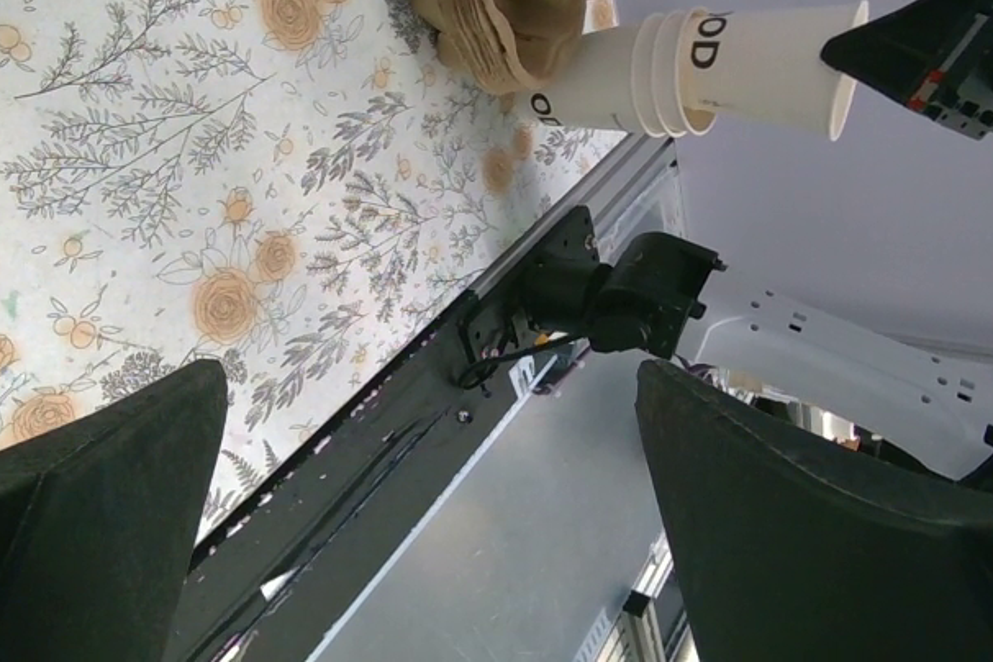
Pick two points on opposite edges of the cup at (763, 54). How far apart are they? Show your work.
Real span ≈ 9.7 cm
Edge pixels: (680, 39), (830, 67)
Span in pixels = √((830 - 680)² + (67 - 39)²) = 153 px
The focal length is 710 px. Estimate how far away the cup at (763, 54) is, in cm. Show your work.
Depth = focal length × real span / span in pixels = 710 × 9.7 / 153 = 45.0 cm
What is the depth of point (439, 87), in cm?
50.6
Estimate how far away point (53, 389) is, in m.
0.326
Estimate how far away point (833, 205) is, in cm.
74.8
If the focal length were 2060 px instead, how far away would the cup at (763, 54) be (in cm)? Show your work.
Depth = focal length × real span / span in pixels = 2060 × 9.7 / 153 = 130.6 cm
